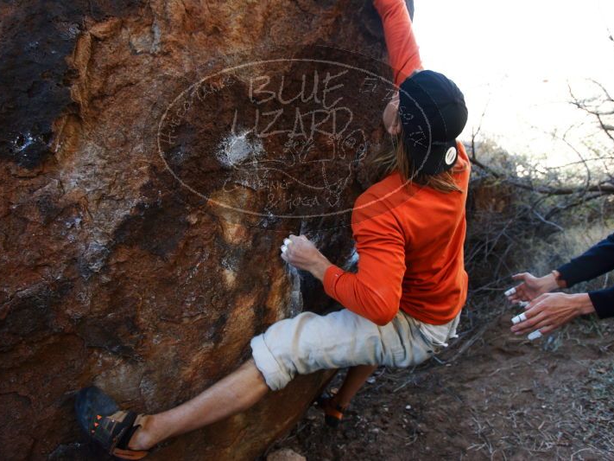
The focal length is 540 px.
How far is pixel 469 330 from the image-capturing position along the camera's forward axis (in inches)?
135

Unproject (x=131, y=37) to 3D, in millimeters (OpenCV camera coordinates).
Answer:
(-561, -617, 1730)

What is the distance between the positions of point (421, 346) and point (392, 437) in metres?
0.73

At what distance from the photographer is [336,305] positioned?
2564mm

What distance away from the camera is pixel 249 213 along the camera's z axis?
2.03m

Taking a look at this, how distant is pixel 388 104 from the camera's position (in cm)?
214

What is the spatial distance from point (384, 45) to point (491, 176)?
72.7 inches

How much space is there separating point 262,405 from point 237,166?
1.02 m

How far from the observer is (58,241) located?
1714 mm

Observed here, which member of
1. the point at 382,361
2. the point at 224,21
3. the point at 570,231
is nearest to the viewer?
the point at 224,21

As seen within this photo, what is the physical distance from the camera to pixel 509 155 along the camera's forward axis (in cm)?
398

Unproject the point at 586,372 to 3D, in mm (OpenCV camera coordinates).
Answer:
(1473, 746, 2896)

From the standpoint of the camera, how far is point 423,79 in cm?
185

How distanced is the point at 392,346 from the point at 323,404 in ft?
2.54

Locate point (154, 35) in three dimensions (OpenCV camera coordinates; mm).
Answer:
(-494, -631, 1747)

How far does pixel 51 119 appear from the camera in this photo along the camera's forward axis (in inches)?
64.6

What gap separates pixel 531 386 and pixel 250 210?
1882 millimetres

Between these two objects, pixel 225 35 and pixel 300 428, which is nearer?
pixel 225 35

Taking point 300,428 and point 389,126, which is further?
point 300,428

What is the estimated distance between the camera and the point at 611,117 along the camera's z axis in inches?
160

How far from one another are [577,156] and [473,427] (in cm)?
245

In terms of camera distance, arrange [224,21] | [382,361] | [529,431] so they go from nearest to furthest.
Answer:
[224,21] → [382,361] → [529,431]

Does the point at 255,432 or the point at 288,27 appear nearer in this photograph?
the point at 288,27
